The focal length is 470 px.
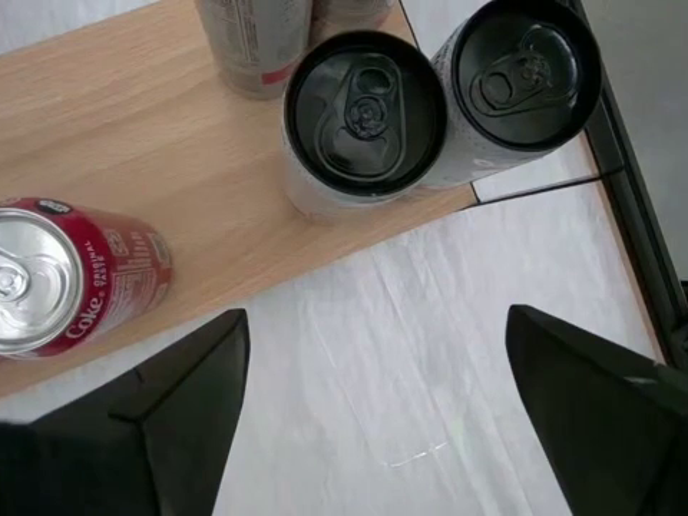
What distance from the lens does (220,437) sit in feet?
0.277

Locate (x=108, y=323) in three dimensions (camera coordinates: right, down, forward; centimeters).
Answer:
(-10.0, 2.8, 19.4)

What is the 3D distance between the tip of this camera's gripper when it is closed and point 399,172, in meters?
0.062

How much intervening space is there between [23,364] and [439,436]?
0.952 ft

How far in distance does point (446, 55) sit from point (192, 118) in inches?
7.45

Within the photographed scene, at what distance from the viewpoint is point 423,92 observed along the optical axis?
5.96 inches

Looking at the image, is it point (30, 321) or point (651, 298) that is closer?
point (30, 321)

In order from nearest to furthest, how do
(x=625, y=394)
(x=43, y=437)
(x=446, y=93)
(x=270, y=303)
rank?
(x=43, y=437)
(x=625, y=394)
(x=446, y=93)
(x=270, y=303)

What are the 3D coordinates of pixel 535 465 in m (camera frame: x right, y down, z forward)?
(0.151, 0.163, 0.366)

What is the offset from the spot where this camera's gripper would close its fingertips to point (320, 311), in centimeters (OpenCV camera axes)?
(-2.6, 2.1, 23.8)

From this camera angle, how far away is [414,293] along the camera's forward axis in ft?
1.169

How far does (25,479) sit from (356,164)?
125mm

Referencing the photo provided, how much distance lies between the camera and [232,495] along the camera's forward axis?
1.113 feet

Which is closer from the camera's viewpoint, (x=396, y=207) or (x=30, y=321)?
(x=30, y=321)

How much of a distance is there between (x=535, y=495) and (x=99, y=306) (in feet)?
1.154

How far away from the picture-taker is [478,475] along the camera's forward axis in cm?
36.1

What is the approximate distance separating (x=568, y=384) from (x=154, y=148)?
10.81 inches

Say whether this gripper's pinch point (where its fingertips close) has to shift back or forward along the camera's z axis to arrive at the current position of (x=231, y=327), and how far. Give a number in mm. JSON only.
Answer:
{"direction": "back", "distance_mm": 18}

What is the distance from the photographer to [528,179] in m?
0.368

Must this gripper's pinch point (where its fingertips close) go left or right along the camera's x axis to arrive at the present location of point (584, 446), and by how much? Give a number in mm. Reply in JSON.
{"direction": "right", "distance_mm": 33}

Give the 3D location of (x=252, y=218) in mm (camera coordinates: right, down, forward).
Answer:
(-58, -25, 294)

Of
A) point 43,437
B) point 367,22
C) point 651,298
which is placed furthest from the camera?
point 651,298

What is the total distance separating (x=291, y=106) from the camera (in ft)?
0.477

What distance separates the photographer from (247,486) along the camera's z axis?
0.340 metres

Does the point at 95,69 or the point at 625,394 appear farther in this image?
the point at 95,69

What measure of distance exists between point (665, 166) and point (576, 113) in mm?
1392

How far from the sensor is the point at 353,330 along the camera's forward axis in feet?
1.150
